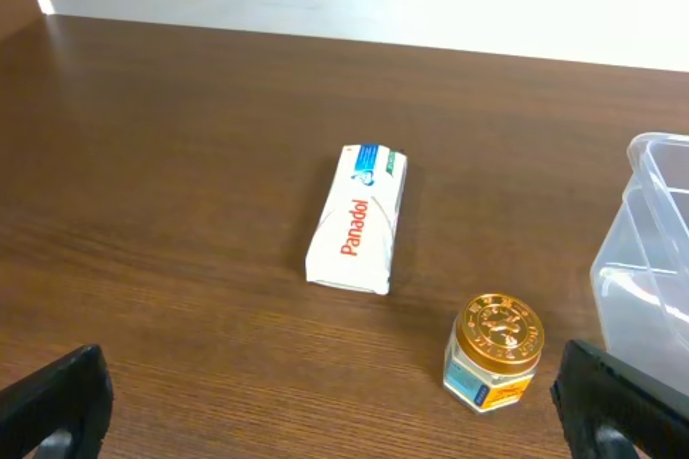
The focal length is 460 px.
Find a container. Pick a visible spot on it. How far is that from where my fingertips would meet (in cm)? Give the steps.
Where the fingertips would meet: pixel (333, 367), depth ≈ 9.5 cm
Container: pixel (493, 351), depth ≈ 20.6 cm
Ahead = object depth − fingertip depth = 20.6 − 9.5 = 11.1 cm
Right of the fingertips ≈ 7.1 cm
Down from the fingertips ≈ 3.2 cm
Straight-line distance = √(ahead² + right² + down²) = √(11.1² + 7.1² + 3.2²) = 13.6 cm
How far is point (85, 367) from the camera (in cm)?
8.6
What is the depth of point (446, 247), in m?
0.322
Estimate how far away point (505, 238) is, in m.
0.330
